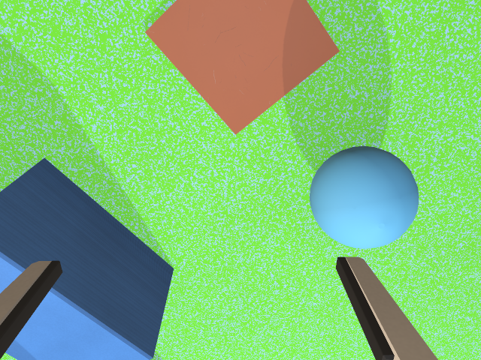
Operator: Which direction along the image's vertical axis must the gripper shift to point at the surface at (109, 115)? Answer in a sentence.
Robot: I'd say up.
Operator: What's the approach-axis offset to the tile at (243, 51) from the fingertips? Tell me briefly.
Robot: About 0.114 m along the axis.
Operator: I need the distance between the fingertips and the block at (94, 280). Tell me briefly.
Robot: 0.114 m from the fingertips.
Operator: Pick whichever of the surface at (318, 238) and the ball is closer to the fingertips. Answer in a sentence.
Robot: That's the ball.
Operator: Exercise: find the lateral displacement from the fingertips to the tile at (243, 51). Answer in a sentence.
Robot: That's 0.015 m to the right.
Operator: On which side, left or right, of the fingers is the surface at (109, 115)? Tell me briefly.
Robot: Left, I think.
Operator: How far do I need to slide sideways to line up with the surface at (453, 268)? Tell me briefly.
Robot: 0.174 m to the right, approximately.
